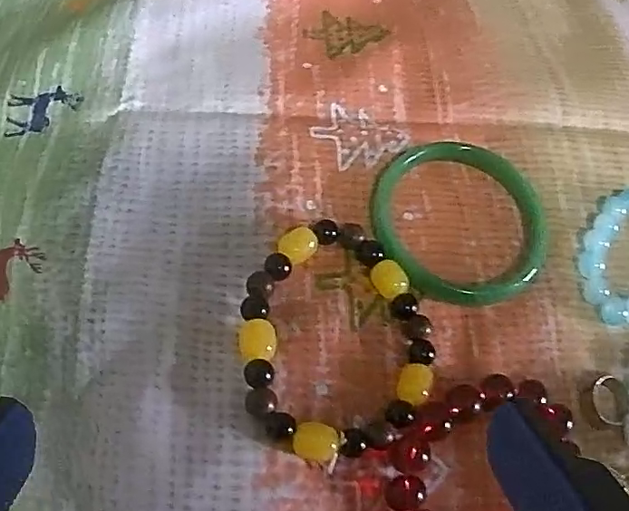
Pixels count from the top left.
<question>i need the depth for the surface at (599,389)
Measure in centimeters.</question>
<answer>approx. 19.1 cm</answer>
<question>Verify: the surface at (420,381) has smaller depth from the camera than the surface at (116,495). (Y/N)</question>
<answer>N</answer>
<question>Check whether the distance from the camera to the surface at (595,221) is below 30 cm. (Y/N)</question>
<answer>Y</answer>
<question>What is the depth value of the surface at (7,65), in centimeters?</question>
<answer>approx. 23.6 cm</answer>
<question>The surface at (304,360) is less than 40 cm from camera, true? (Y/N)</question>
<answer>Y</answer>
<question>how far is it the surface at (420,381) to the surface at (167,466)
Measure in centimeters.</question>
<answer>approx. 8.7 cm</answer>
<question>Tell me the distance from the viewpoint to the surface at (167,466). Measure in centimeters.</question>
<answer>approx. 16.4 cm</answer>
